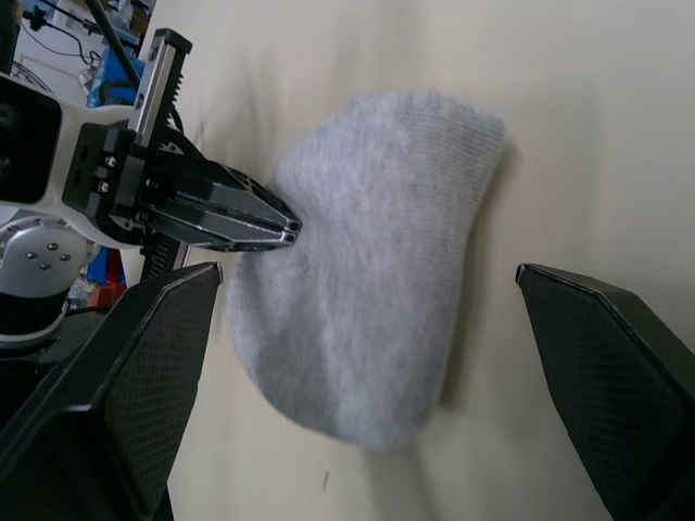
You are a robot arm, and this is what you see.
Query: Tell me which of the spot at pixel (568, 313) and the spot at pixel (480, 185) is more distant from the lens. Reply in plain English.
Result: Depth comparison of the spot at pixel (568, 313) and the spot at pixel (480, 185): the farther is the spot at pixel (480, 185).
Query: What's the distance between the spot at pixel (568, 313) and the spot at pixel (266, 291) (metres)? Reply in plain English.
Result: The direct distance between the spot at pixel (568, 313) and the spot at pixel (266, 291) works out to 0.087 m.
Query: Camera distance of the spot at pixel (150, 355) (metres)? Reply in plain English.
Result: From where the picture was taken, the spot at pixel (150, 355) is about 0.065 m away.
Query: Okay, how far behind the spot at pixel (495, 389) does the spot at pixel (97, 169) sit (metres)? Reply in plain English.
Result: In this image, the spot at pixel (97, 169) is behind the spot at pixel (495, 389) by roughly 0.073 m.
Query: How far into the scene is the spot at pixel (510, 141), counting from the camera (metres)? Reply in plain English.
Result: Seen from the camera, the spot at pixel (510, 141) lies at a depth of 0.111 m.
